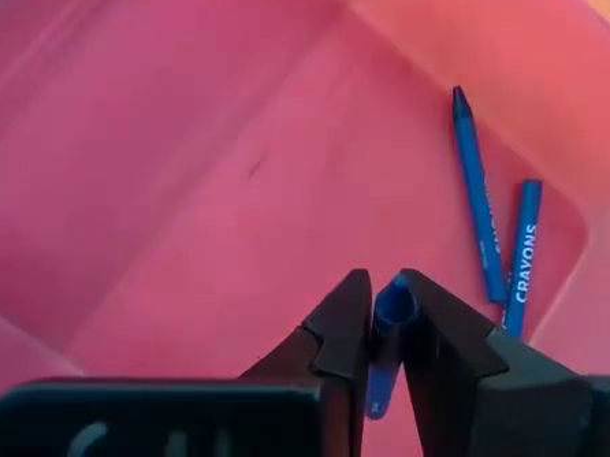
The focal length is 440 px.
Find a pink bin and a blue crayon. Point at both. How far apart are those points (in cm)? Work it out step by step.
Pink bin: pixel (185, 151), depth ≈ 16.0 cm
Blue crayon: pixel (464, 123), depth ≈ 17.5 cm
Gap in the image plane ≈ 10.5 cm
Depth gap = 17.5 − 16.0 = 1.5 cm
Distance = √(gap in the image plane² + depth gap²) = √(10.5² + 1.5²) = 10.6 cm
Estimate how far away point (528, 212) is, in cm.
17.9
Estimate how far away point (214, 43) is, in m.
0.163
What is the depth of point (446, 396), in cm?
7.0
